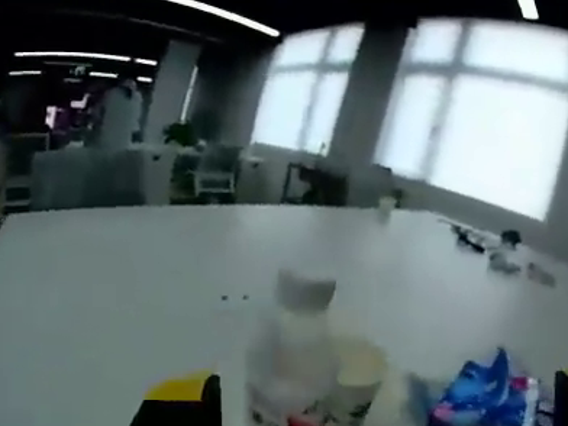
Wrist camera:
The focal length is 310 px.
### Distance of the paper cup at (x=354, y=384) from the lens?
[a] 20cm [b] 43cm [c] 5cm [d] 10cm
[a]

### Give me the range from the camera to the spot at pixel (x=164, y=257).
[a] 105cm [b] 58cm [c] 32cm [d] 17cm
[b]

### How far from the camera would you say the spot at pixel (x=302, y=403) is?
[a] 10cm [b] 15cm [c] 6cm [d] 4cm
[b]

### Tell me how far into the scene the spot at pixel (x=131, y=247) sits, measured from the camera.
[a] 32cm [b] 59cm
[b]

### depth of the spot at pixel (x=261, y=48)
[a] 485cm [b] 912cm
[a]

